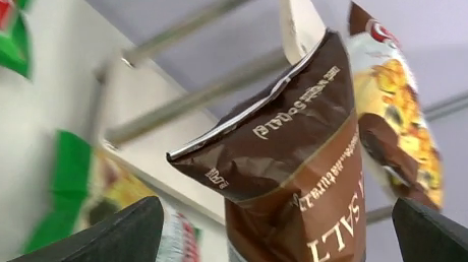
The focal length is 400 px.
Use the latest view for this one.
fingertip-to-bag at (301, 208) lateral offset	1cm to the right.
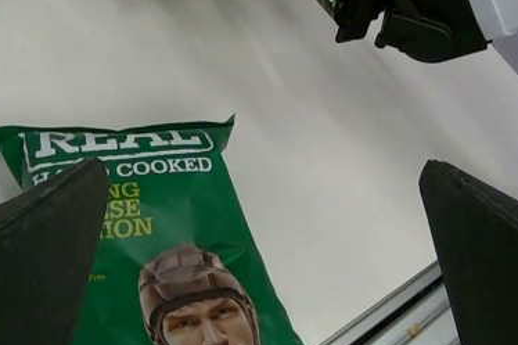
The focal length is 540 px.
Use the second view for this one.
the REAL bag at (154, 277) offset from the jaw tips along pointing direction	6cm.
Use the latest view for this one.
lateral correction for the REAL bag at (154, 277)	8cm to the left.
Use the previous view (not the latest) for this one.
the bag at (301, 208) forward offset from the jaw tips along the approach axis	4cm.
